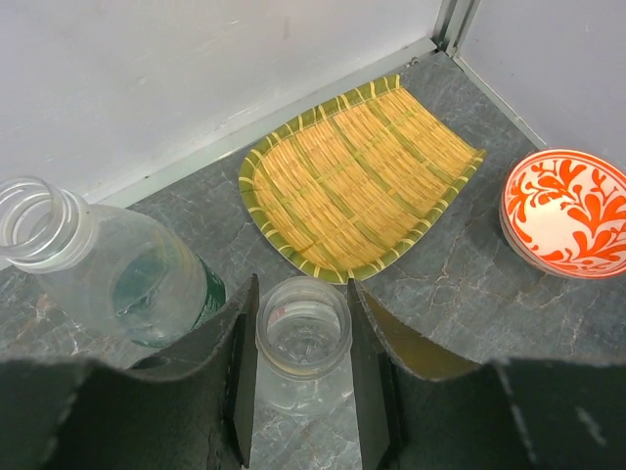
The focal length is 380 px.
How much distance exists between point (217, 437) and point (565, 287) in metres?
0.368

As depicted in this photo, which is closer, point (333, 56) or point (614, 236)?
point (614, 236)

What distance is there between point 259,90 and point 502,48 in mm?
278

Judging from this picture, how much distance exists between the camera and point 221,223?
1.222 feet

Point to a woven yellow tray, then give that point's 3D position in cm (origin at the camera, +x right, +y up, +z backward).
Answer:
[357, 180], at (4.6, 5.4, -37.7)

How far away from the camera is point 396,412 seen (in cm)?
6.7

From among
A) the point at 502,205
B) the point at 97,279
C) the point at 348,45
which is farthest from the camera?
the point at 348,45

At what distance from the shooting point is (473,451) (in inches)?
1.76

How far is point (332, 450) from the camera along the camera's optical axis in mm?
299

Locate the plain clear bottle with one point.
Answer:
(304, 343)

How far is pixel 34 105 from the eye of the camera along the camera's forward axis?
0.286 m

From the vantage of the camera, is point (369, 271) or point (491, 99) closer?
point (369, 271)

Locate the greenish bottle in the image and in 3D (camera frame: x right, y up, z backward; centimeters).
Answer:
[118,279], at (-8.4, -1.9, -16.5)

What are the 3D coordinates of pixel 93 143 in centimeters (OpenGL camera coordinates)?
(-19.7, 8.3, -34.3)

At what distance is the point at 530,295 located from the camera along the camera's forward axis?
0.340 metres

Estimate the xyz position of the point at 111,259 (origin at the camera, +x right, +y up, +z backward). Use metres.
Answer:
(-0.083, -0.010, -0.158)

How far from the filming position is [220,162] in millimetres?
399

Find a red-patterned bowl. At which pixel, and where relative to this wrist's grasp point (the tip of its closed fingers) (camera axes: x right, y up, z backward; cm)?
(567,210), offset (23.8, 4.4, -19.9)

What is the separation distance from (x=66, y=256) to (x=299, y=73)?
13.35 inches

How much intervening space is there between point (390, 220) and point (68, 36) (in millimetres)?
286

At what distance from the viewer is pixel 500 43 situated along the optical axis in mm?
428
